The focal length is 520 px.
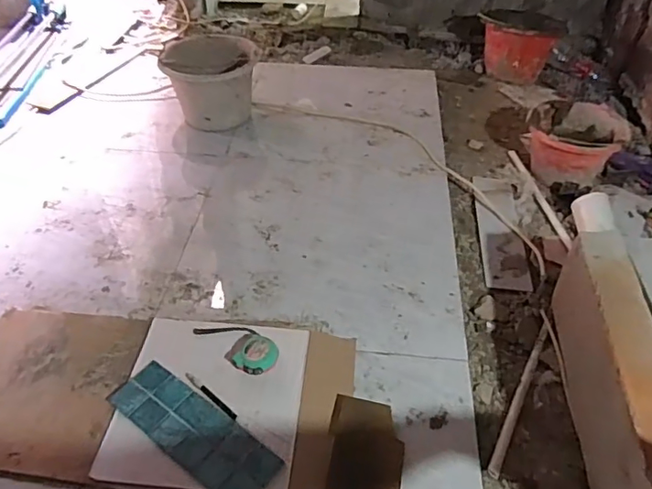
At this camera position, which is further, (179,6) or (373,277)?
(179,6)

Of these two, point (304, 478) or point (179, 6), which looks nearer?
point (304, 478)

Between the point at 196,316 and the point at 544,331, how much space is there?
0.688 meters

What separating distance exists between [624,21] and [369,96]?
115.3 centimetres

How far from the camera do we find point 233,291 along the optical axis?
3.493 feet

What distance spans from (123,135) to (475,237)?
3.325 ft

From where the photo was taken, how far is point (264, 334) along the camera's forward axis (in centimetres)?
95.9

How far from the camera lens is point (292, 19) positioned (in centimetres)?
237.9

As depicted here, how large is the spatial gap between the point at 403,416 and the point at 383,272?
32.5 centimetres

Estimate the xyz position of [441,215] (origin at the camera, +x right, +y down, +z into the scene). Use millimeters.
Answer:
(275, -68, 1232)

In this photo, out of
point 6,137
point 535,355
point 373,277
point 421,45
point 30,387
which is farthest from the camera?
point 421,45

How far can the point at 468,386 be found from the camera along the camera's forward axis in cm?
90.4

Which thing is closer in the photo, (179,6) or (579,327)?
(579,327)

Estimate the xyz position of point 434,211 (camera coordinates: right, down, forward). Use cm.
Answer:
(25.9, -8.0, 124.0)

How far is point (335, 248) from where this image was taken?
3.781ft

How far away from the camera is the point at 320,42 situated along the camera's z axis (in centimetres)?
215.2

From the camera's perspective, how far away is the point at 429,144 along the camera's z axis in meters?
1.483

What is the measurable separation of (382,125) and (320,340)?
806 millimetres

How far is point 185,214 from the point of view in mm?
1244

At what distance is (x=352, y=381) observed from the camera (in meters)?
0.911

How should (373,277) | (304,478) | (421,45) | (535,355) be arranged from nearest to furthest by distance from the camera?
(304,478)
(535,355)
(373,277)
(421,45)

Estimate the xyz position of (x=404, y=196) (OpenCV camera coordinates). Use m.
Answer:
(0.192, -0.118, 1.274)

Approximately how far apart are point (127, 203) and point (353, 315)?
0.649m
